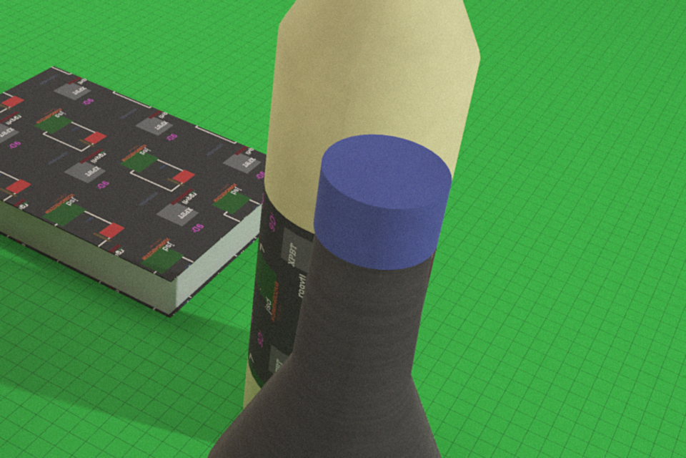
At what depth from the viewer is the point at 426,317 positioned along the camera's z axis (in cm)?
64.6

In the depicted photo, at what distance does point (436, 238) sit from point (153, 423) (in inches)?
14.08

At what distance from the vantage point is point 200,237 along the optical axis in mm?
634

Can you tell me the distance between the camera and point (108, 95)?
0.756m

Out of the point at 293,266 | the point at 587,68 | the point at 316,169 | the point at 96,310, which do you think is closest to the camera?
the point at 316,169

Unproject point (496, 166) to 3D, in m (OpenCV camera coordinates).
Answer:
(0.124, -0.050, 0.802)

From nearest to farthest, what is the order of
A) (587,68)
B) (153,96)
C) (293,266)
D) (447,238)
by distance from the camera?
(293,266) < (447,238) < (153,96) < (587,68)

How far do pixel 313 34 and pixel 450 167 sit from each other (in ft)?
0.292

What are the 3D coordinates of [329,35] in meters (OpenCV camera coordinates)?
(-0.005, -0.077, 0.399)

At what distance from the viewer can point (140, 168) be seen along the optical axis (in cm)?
68.6

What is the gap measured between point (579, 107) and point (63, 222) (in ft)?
1.589

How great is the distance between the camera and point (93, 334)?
1.956ft

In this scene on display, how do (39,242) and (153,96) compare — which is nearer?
(39,242)

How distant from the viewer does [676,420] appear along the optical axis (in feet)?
1.968

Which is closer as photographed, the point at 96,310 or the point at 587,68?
the point at 96,310

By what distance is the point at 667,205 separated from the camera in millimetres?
788

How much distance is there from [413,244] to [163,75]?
664 millimetres

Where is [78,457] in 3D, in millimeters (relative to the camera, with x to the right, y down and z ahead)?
(-139, 120, 523)

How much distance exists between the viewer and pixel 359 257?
0.734 feet

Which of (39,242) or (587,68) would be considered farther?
(587,68)

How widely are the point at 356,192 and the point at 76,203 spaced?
0.462 meters

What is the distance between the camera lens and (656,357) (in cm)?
64.3

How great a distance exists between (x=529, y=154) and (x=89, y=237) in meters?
0.377
